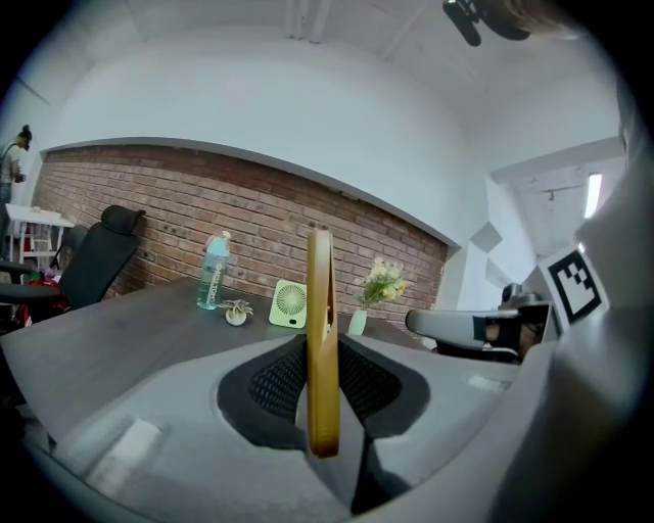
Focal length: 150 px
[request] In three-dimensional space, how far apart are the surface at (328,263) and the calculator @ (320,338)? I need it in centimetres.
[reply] 5.4 cm
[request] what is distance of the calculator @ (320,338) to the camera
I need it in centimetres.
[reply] It's about 9.8 cm away.
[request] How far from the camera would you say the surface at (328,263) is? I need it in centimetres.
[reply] It's roughly 11.3 cm from the lens.
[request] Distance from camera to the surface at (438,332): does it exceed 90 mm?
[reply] Yes.
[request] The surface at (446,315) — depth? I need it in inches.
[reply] Maybe 4.6 in.
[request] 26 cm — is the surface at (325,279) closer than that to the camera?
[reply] Yes.
